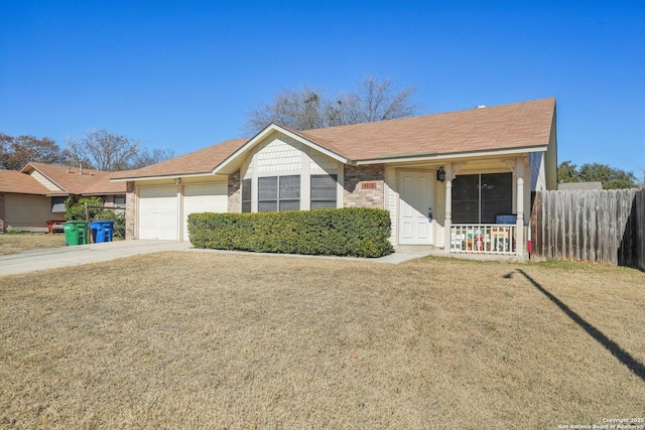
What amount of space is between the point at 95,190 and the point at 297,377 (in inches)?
968

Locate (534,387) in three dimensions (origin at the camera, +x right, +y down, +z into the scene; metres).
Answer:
(1.73, 1.41, 3.14)

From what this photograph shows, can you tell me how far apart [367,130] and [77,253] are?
1097 cm

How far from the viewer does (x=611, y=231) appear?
9.39 metres

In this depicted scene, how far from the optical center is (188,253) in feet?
37.4

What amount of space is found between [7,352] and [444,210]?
10.9m

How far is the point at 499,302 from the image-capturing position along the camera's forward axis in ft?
18.4

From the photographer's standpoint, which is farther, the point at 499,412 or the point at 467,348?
the point at 467,348

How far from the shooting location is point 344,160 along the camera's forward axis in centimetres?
1138

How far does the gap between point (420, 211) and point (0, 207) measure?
26054mm

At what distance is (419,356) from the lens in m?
3.76

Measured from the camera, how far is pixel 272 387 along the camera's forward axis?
3.15 meters

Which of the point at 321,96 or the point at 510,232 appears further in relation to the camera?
the point at 321,96

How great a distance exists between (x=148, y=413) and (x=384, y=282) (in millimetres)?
4831

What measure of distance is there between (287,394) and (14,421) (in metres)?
1.88

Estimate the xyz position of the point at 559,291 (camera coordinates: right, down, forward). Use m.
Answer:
(3.89, 1.26, 6.32)

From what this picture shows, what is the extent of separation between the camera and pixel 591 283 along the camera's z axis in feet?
23.0

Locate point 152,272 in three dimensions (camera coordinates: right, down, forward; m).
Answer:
(-3.62, 1.22, 8.21)

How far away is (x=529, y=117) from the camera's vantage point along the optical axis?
38.5 feet

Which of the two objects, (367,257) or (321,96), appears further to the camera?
(321,96)

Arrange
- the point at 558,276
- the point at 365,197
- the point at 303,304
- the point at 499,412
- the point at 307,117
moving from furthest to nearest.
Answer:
the point at 307,117, the point at 365,197, the point at 558,276, the point at 303,304, the point at 499,412

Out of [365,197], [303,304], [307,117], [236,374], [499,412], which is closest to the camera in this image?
[499,412]

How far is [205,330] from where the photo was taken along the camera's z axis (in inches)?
177
